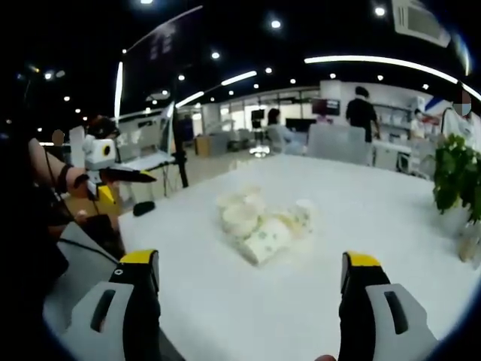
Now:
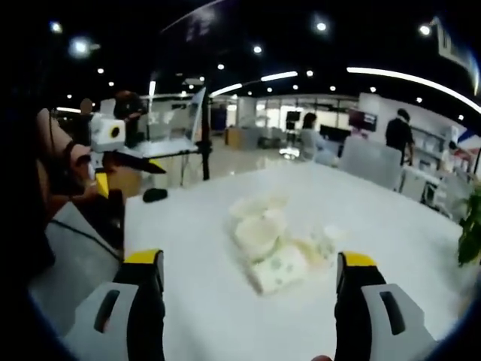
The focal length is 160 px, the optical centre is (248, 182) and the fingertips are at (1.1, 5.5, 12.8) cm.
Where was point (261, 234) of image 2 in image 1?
[244, 215]
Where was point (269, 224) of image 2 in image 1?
[250, 207]
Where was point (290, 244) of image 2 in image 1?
[271, 217]
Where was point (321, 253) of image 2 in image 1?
[299, 222]
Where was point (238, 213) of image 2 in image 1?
[222, 203]
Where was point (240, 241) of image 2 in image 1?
[228, 223]
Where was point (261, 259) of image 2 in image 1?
[248, 236]
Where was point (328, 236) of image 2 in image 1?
[301, 207]
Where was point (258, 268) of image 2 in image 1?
[247, 242]
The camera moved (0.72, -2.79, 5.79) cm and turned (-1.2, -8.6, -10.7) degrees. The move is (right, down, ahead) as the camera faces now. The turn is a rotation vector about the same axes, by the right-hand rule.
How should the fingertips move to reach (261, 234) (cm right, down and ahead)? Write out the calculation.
Same point in image 1: (244, 215)
Lens distortion: too large to triangulate
Depth ≈ 26.7 cm
Right of the camera ≈ 2.2 cm
Down from the camera ≈ 9.1 cm
Offset = (right, down, depth) - fingertips = (2.2, 9.1, 26.7) - (1.1, 5.5, 12.8) = (1.1, 3.6, 13.9) cm
Would closing now pinch that exact spot? no
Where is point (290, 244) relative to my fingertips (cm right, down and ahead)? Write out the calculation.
Same point in image 1: (271, 217)
Lens distortion: too large to triangulate
Depth ≈ 25.8 cm
Right of the camera ≈ 7.3 cm
Down from the camera ≈ 10.7 cm
Offset = (right, down, depth) - fingertips = (7.3, 10.7, 25.8) - (1.1, 5.5, 12.8) = (6.2, 5.2, 13.0) cm
Would closing now pinch that exact spot? no
